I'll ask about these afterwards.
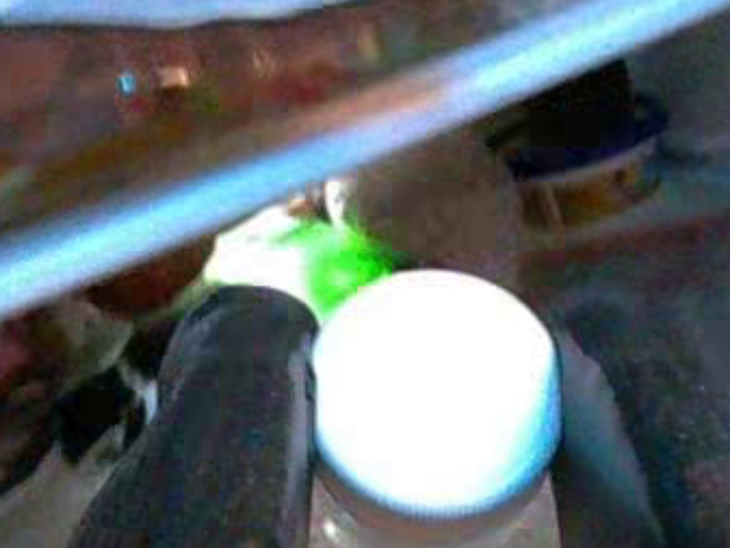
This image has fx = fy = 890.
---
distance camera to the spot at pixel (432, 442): 8.5 centimetres.
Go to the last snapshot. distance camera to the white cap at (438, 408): 8.6 centimetres.
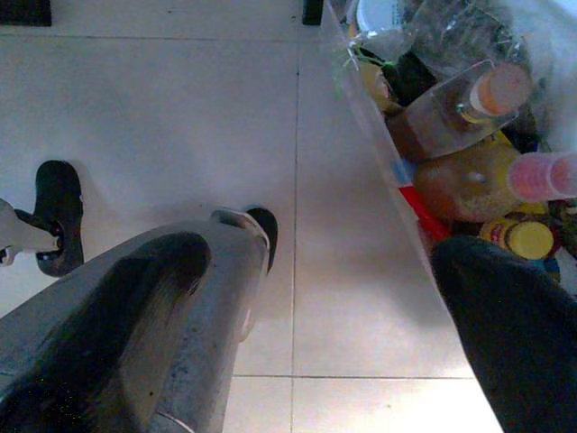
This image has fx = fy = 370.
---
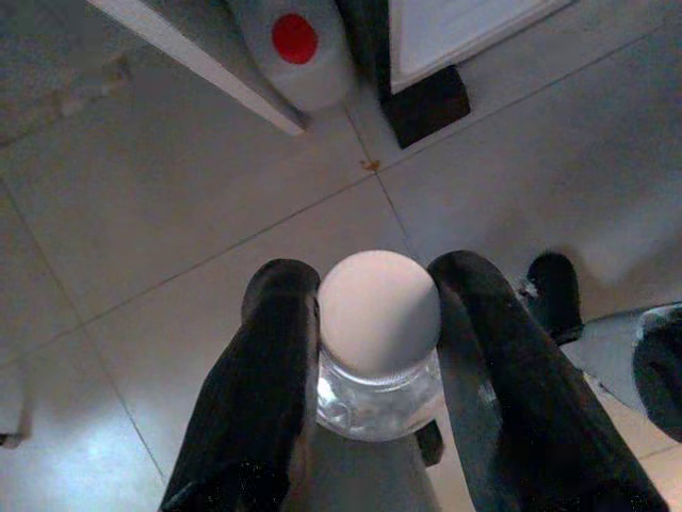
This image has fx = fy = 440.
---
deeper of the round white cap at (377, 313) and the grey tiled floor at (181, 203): The grey tiled floor.
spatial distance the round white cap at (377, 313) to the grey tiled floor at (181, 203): 65.0 centimetres.
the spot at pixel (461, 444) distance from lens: 8.0 centimetres.
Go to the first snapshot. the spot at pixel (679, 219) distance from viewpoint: 48.4 centimetres.
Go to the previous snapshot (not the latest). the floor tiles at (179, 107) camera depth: 59.5 centimetres.
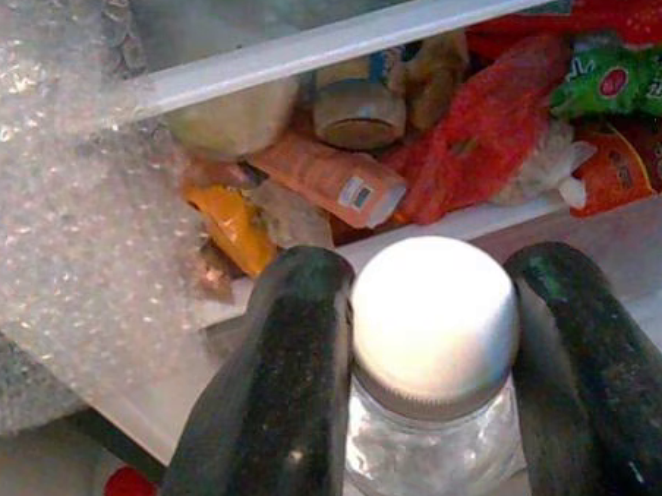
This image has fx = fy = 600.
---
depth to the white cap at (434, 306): 8.3 centimetres.
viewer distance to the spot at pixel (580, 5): 45.1 centimetres.
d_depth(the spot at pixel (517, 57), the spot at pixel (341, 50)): 11.3 centimetres.
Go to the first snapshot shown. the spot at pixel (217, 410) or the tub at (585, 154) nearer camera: The spot at pixel (217, 410).
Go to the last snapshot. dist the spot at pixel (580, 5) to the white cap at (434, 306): 45.6 centimetres.
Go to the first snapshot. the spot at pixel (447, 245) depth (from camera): 44.8 centimetres.
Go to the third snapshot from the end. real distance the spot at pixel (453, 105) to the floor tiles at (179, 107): 42.8 centimetres.
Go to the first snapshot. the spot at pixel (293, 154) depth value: 19.2 centimetres.
